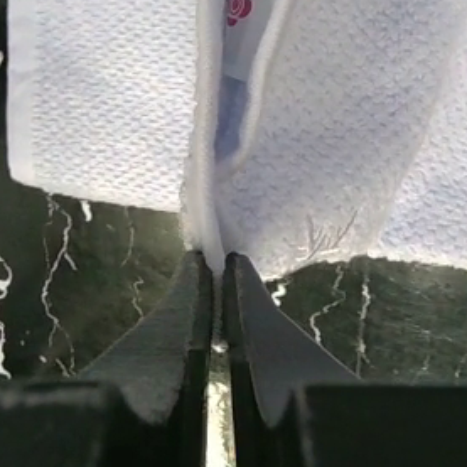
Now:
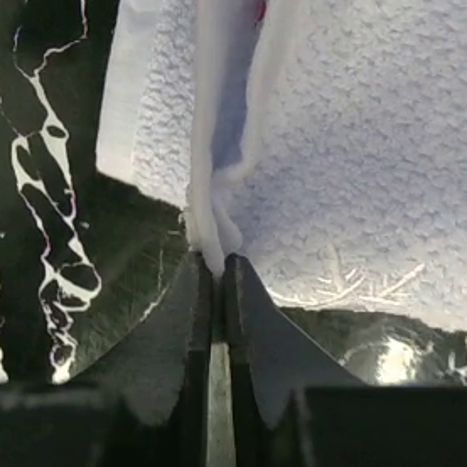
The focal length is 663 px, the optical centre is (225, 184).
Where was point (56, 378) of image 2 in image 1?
out of view
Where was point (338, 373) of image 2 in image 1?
on the gripper
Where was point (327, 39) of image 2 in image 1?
[92, 73]
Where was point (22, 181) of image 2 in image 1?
out of view
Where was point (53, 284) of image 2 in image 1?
out of view
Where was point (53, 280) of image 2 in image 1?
out of view
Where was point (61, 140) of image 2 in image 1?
out of view
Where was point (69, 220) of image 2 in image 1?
out of view
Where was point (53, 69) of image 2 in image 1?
out of view
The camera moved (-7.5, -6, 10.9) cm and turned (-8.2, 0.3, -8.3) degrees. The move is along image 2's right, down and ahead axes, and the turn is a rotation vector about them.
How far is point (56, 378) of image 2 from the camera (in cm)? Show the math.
Same point in image 1: out of view, so can't triangulate
Depth by eye ≈ 29.3 cm
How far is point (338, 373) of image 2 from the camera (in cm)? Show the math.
Same point in image 1: it moves with the camera, so can't triangulate
Depth by eye ≈ 8.3 cm
